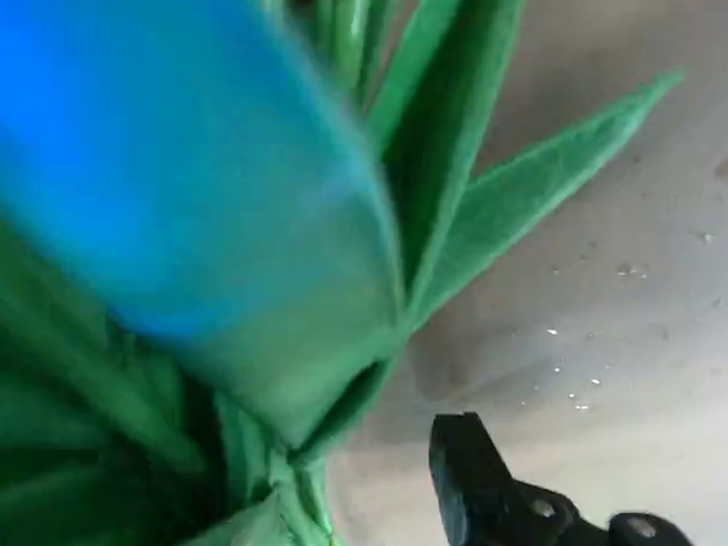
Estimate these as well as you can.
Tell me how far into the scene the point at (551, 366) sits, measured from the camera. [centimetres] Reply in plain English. The camera's distance to the point at (551, 366) comes out to 14.3 centimetres.
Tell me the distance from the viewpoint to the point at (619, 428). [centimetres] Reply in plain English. The distance between the lens and the point at (619, 428) is 16.4 centimetres.
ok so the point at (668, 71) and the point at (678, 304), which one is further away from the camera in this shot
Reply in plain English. Comparing the point at (668, 71) with the point at (678, 304), the object at greater depth is the point at (678, 304).
